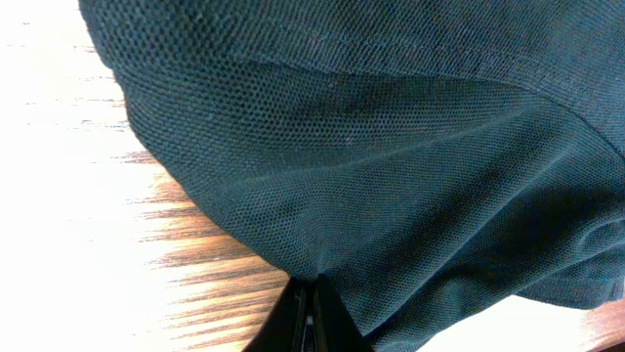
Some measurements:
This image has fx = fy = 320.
Okay, how far behind the spot at pixel (212, 179) does the spot at pixel (585, 217) sit? In m, please. No need to be exact.

Approx. 0.05 m

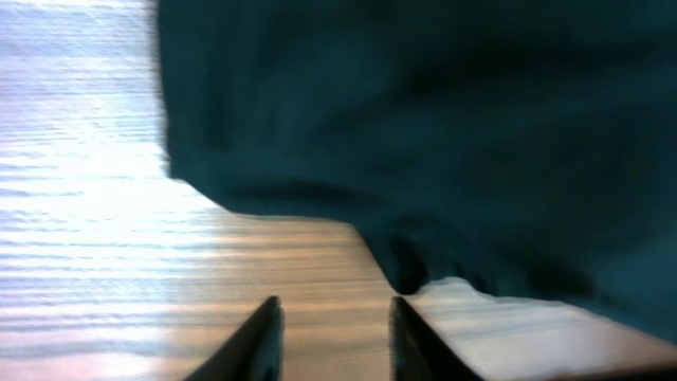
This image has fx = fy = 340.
Okay, how far behind the spot at pixel (266, 139) does the spot at pixel (293, 231) sit? In m, please. No need to be exact.

Approx. 0.03 m

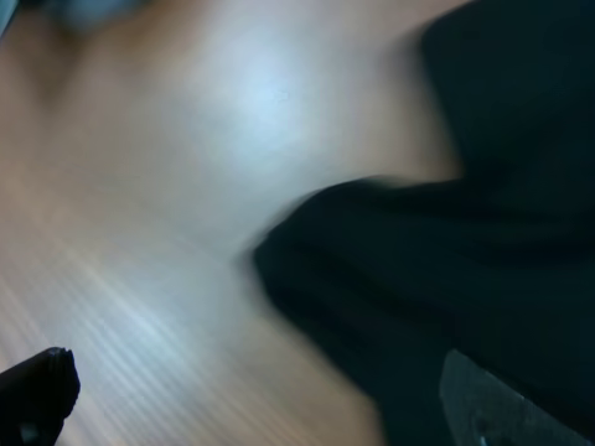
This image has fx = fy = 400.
Okay, how far behind the spot at pixel (466, 266) does the spot at pixel (262, 399) sit? In m, please. No need to be exact.

Approx. 0.03 m

